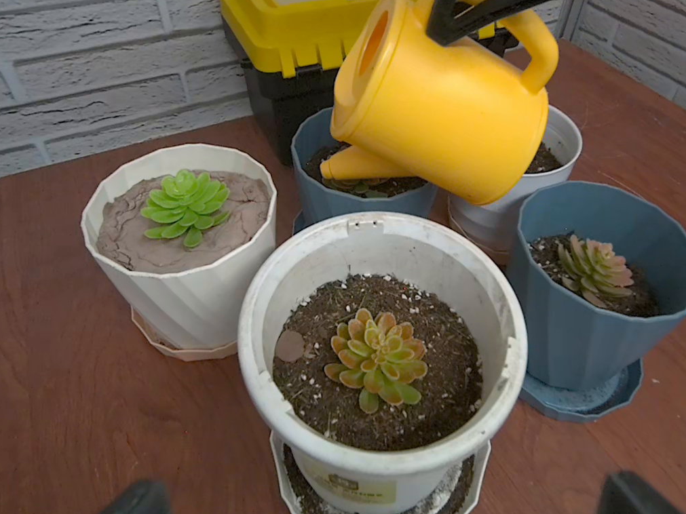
Question: am i left of the yellow watering can @ [441, 115]
(Y/N)
Answer: Y

Question: How far left/right, up/down and in/out from the fingertips is the handle @ [536, 78] (millimeters)?
Answer: Right: 94 millimeters, up: 38 millimeters, forward: 238 millimeters

Question: For alignment with the yellow watering can @ [441, 115], how much vertical motion in the tool frame does the gripper need (millimeters)?
Answer: Up: 20 millimeters

Question: Am I, at my fingertips, closer than 400 millimeters to the succulent @ [378, 350]? (Y/N)
Answer: Y

Question: How far apart sideways are the gripper tips and the small white pot @ [341, 466], and in what direction (millimeters)?
Answer: Left: 21 millimeters

